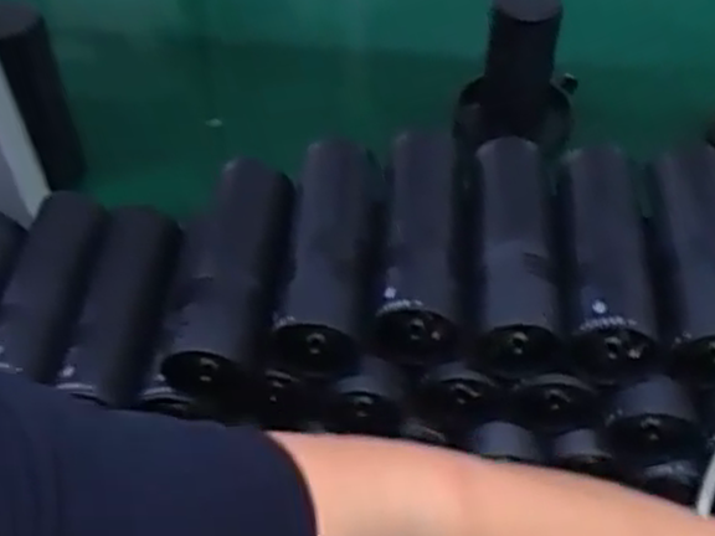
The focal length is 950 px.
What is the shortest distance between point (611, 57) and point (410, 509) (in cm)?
77.4

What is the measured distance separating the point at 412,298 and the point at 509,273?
64 millimetres

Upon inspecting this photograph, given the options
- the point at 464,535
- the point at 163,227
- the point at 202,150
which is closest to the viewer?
the point at 464,535

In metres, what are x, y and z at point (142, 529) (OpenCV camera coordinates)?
(-0.075, 0.091, 0.329)

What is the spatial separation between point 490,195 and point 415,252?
0.085 meters

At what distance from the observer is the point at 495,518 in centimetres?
38.5

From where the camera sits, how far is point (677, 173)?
25.63 inches

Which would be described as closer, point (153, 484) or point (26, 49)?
point (153, 484)

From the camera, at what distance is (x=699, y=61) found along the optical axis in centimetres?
99.2

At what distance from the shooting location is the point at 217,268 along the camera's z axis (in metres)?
0.581

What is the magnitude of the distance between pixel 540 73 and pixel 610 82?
226 mm

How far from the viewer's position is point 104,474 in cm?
33.2

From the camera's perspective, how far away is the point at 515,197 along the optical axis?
633mm

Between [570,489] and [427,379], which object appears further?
[427,379]

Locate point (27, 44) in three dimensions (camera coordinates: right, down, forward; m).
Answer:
(-0.253, -0.172, 0.726)

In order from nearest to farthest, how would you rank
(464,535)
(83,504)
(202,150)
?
(83,504) < (464,535) < (202,150)

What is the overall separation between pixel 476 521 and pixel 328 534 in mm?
61

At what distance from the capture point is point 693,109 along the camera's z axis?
38.82 inches

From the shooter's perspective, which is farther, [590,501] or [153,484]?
[590,501]

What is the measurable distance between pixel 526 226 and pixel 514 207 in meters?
0.020

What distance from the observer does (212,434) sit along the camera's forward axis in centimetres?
36.2

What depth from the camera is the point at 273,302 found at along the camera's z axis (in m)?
0.573

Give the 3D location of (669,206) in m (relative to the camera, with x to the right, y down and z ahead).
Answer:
(0.213, -0.042, 0.659)
